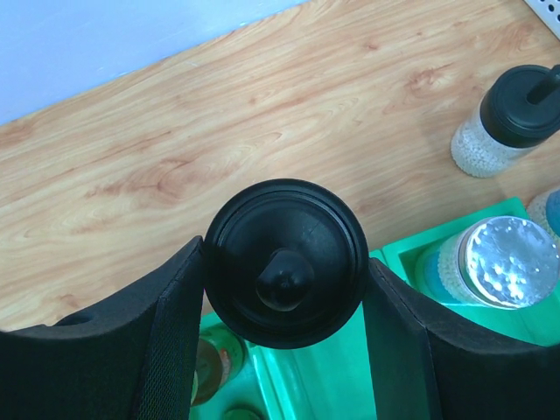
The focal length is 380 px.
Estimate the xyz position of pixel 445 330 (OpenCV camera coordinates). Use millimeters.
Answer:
(35, 25, 78)

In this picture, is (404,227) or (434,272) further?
(404,227)

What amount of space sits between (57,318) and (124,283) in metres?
0.08

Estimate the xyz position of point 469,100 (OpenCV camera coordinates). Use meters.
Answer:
(0.206, -0.119, 0.400)

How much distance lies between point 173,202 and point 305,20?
264mm

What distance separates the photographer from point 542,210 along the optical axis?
1.098 feet

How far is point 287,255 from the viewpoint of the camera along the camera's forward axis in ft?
0.39

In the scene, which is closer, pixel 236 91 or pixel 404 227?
pixel 404 227

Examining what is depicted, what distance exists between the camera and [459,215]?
377mm

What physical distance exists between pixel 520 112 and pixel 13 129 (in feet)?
1.80

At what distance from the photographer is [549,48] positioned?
398mm

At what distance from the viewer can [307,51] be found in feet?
1.44

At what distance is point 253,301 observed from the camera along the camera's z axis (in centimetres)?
13.2

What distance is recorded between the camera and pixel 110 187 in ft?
1.45

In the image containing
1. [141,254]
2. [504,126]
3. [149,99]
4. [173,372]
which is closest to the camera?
[173,372]

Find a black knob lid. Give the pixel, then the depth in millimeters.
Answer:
(285,261), 116 millimeters

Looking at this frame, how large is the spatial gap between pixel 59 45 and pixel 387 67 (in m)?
0.35

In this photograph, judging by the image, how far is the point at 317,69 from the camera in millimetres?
433
